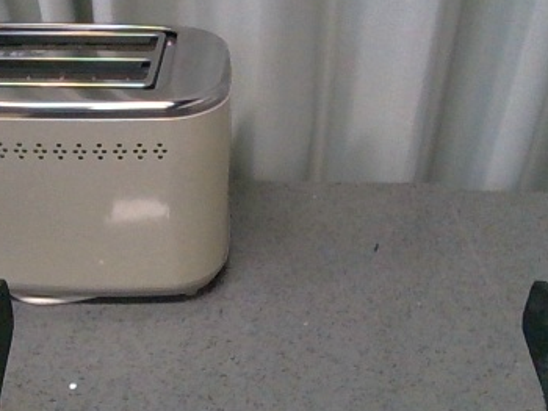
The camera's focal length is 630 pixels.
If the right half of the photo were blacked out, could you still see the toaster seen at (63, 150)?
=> Yes.
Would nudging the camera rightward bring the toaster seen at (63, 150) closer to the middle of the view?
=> No.
